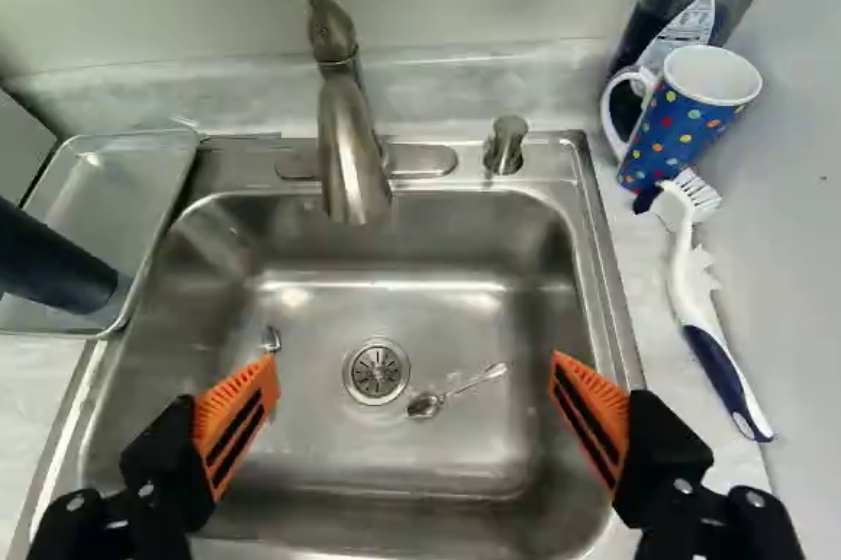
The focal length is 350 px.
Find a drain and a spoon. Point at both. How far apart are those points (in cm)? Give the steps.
Drain: pixel (376, 369), depth ≈ 59.4 cm
Spoon: pixel (424, 405), depth ≈ 55.8 cm
Gap across the image ≈ 9.4 cm
Depth gap = 59.4 - 55.8 = 3.6 cm
Distance = √(gap across the image² + depth gap²) = √(9.4² + 3.6²) = 10.1 cm
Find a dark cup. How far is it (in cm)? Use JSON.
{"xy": [25, 250], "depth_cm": 33.7}
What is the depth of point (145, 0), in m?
0.409
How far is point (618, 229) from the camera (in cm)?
42.7
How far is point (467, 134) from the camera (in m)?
0.513
